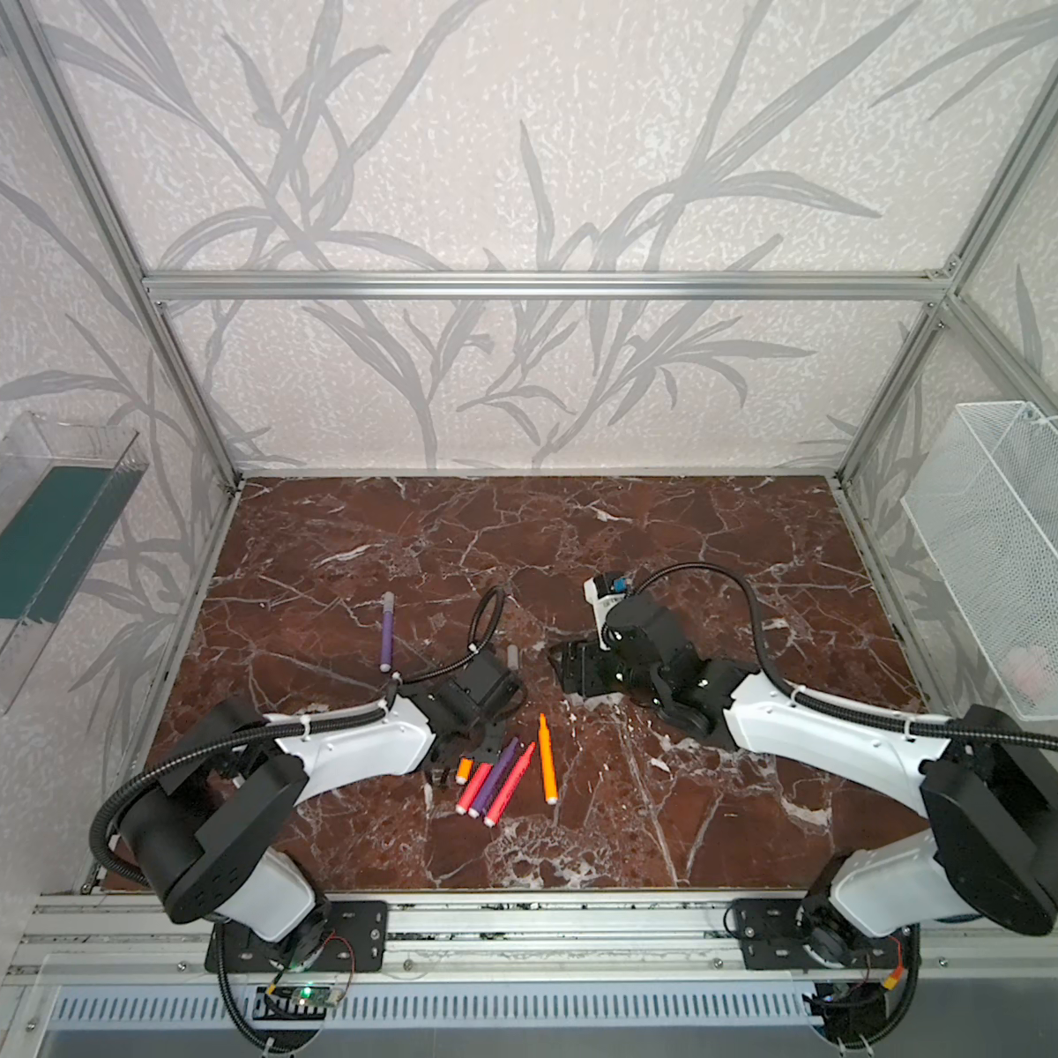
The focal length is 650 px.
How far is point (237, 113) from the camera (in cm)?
81.0
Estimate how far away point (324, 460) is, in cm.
125.8
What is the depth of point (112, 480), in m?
0.727
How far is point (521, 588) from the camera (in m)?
1.082
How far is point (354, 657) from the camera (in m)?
0.995
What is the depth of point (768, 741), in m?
0.588
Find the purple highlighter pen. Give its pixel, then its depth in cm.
(387, 648), 99.1 cm
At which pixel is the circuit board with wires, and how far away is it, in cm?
(271, 1002), 72.7 cm
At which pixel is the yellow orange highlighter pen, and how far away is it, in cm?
(547, 755), 88.4 cm
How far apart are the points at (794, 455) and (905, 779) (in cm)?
89.9
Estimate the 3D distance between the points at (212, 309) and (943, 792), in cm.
108.5
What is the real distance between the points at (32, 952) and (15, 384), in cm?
65.2
